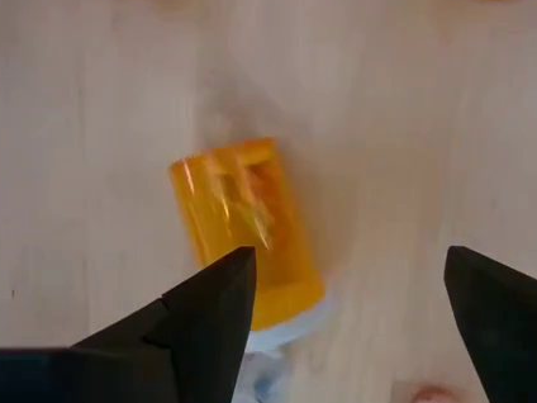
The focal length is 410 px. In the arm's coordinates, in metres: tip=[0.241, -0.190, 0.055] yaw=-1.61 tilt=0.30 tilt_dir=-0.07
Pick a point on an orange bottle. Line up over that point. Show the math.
Orange bottle: at (245, 231)
Going straight down, the gripper lands at: (332, 239)
Error right in the picture ≈ -0.030 m
Error up in the picture ≈ 0.007 m
Picture right, in the arm's axes = (cos(yaw), sin(yaw)) = (cos(-1.61), sin(-1.61)) = (-0.039, -0.999)
Picture up, in the arm's axes = (-sin(yaw), cos(yaw)) = (0.999, -0.039)
Move = error right * picture right + error up * picture up = -0.030 * (-0.039, -0.999) + 0.007 * (0.999, -0.039) = (0.008, 0.030) m
New position = tip + move = (0.241, -0.190) + (0.008, 0.030) = (0.249, -0.160) m
Distance to move = sqrt(0.008^2 + 0.030^2) = 0.031 m
Lined up before the move (within 0.02 m)? 0.031 >= 0.02, so no
